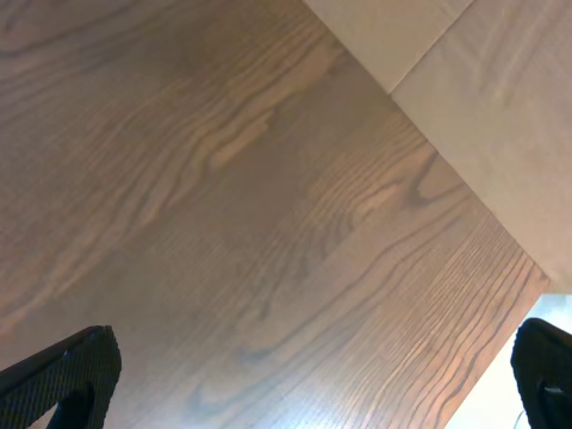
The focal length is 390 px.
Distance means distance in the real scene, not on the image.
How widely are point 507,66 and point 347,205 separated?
0.810ft

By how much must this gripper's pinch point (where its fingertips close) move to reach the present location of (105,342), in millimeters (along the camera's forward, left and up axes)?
(-3, 47, 5)

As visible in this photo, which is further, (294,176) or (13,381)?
(294,176)

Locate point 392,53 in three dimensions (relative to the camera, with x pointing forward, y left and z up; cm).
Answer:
(51.1, -14.4, 21.7)

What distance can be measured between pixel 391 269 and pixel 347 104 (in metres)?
0.24

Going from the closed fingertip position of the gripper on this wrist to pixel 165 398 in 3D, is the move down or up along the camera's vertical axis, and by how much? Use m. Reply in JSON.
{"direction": "down", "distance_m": 0.173}

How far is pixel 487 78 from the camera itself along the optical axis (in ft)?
1.38

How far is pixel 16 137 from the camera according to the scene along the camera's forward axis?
1.525 ft

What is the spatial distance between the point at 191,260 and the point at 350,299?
0.685 ft

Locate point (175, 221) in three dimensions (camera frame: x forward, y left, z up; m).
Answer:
(0.480, 0.134, -0.008)

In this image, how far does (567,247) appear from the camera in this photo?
1.619 feet

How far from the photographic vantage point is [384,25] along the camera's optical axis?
491 mm

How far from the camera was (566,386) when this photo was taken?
7.3 centimetres

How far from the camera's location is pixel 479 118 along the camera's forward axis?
0.47 meters

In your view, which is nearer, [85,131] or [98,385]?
[98,385]

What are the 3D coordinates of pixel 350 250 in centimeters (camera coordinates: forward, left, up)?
(51.5, -8.8, -4.9)

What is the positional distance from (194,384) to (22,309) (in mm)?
204

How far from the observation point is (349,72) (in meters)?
0.57

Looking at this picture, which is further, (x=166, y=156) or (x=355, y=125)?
(x=355, y=125)

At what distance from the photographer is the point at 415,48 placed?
0.47 m

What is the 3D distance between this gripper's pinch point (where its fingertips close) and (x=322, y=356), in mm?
415

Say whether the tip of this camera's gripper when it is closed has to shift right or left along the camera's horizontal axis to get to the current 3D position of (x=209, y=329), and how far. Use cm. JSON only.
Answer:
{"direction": "left", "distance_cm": 9.5}

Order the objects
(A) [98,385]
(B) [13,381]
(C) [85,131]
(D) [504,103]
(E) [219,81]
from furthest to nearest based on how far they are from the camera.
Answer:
(E) [219,81] → (C) [85,131] → (D) [504,103] → (A) [98,385] → (B) [13,381]

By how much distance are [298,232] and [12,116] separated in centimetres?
36.7

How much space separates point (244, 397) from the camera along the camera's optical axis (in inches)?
18.00

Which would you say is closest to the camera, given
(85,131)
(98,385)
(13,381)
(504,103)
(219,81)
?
(13,381)

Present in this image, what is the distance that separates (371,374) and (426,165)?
304mm
